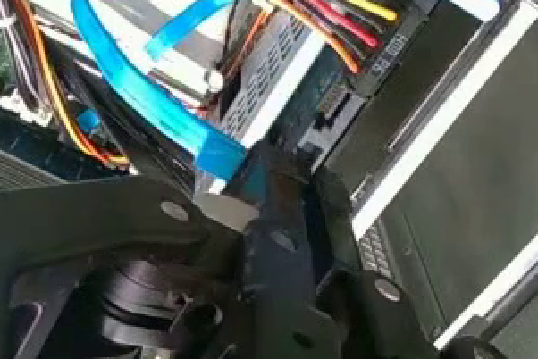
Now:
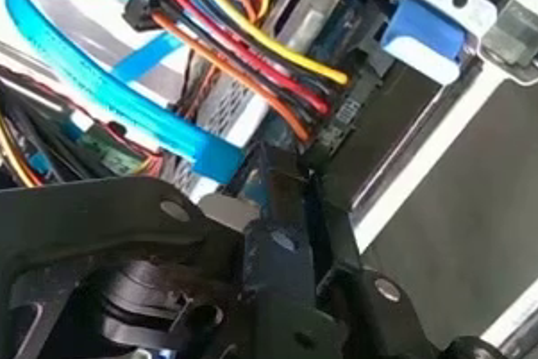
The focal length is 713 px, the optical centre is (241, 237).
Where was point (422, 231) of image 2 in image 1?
[448, 185]
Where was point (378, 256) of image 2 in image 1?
[403, 213]
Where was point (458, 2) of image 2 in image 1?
out of view
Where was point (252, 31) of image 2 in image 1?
out of view
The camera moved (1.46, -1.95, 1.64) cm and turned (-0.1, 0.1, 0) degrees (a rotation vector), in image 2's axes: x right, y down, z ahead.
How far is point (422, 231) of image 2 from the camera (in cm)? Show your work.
Match in image 1: (448, 185)
Lens distortion: small
Corrected for the turn = (448, 185) rotated by (0.1, -0.1, 0) degrees = (447, 184)
Shift in y = 184 - 231 = -47 px
Pixels from centre = 184 - 237 = -53 px
Depth = (focal length * move down - pixels from centre * move ahead) / shift = (713 * (-1.95) - (-53) * 1.64) / (-47) = (-1390.35 - (-86.92)) / (-47) = -1303.43 / (-47) = 27.7 cm
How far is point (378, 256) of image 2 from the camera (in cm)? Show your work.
Match in image 1: (403, 213)
Lens distortion: small
Corrected for the turn = (403, 213) rotated by (0.1, -0.1, 0) degrees = (402, 212)
Shift in y = 212 - 256 = -44 px
Pixels from centre = 212 - 237 = -25 px
Depth = (focal length * move down - pixels from centre * move ahead) / shift = (713 * (-1.95) - (-25) * 1.64) / (-44) = (-1390.35 - (-41)) / (-44) = -1349.35 / (-44) = 30.7 cm
